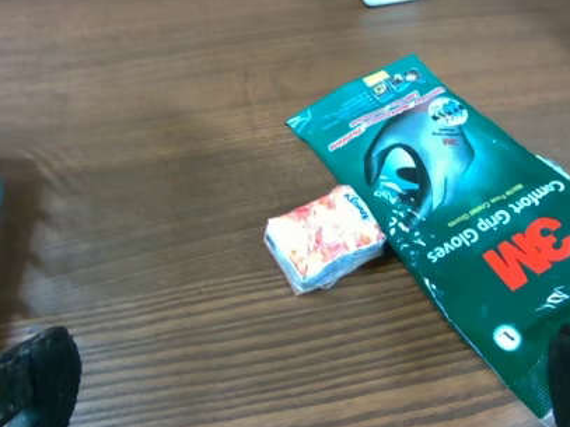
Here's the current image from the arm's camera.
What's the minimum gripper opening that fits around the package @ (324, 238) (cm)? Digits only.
7.2

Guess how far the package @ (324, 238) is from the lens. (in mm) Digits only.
306

